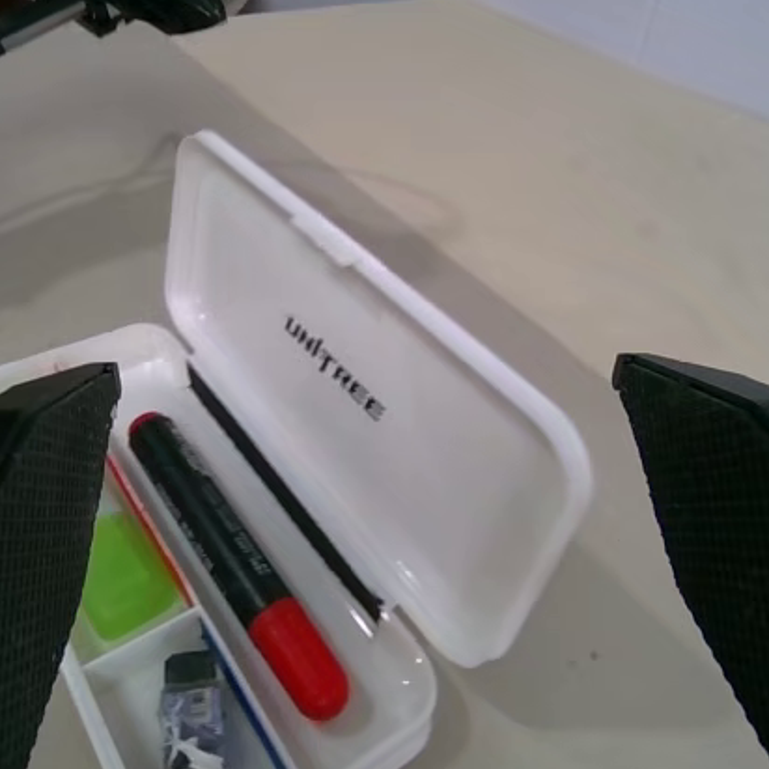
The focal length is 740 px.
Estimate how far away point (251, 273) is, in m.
0.286
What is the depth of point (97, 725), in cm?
21.4
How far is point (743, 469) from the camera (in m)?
0.073
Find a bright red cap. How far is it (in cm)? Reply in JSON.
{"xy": [297, 654], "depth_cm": 22.5}
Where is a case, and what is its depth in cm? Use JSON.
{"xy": [439, 471], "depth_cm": 22.6}
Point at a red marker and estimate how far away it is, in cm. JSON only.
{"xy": [277, 622], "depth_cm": 23.1}
